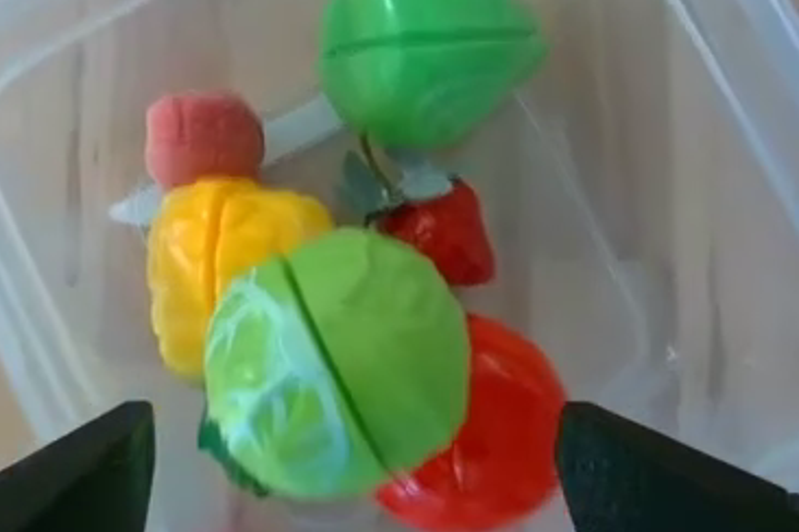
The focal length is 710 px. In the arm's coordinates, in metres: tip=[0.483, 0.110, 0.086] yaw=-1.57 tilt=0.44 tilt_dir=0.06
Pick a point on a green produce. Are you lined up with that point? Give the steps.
Green produce: pixel (335, 363)
Spot straight below the gripper: (367, 434)
Offset right in the image ≈ -0.006 m
Offset up in the image ≈ 0.012 m
Image right, in the arm's axes = (cos(yaw), sin(yaw)) = (cos(-1.57), sin(-1.57)) = (0.001, -1.000)
Image up, in the arm's axes = (-sin(yaw), cos(yaw)) = (1.000, 0.001)
Move = offset right × image right + offset up × image up = -0.006 × (0.001, -1.000) + 0.012 × (1.000, 0.001) = (0.012, 0.006) m
Goal = tip + move = (0.483, 0.110) + (0.012, 0.006) = (0.495, 0.116) m
Length of the move = √(0.012² + 0.006²) = 0.013 m
Lined up (within 0.02 m)? 0.013 < 0.02, so yes
